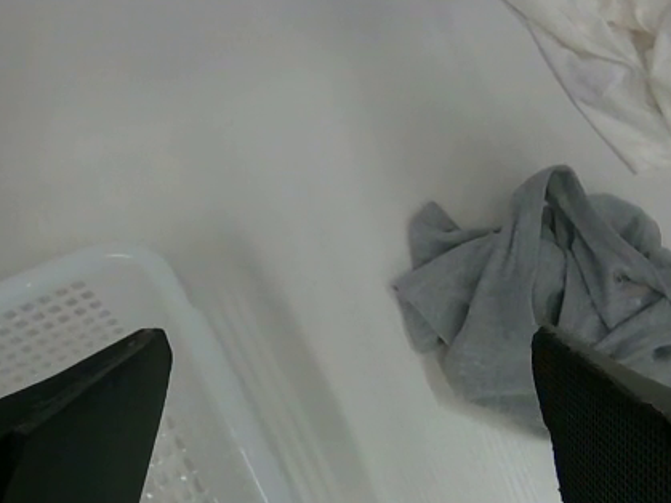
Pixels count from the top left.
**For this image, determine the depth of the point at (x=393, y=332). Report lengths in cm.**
About 46.5 centimetres.

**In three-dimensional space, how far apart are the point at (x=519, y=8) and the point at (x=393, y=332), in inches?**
About 12.3 inches.

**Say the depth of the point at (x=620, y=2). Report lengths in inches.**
About 20.5 inches.

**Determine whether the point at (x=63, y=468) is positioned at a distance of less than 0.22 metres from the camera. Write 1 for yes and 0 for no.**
1

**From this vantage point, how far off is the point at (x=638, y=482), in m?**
About 0.093 metres.

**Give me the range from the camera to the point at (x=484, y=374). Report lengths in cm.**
About 41.6 centimetres.

